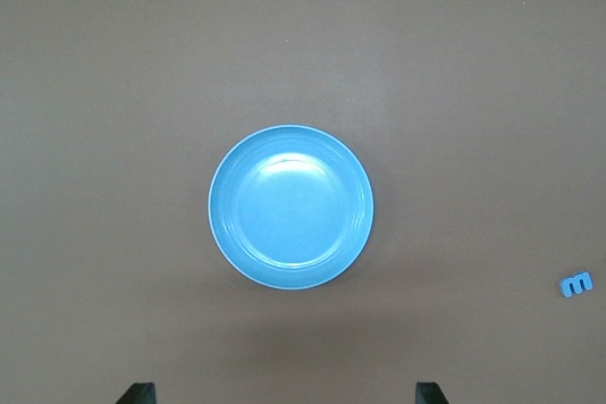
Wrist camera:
Can the hand, opened 90 millimeters, get around the blue plate?

no

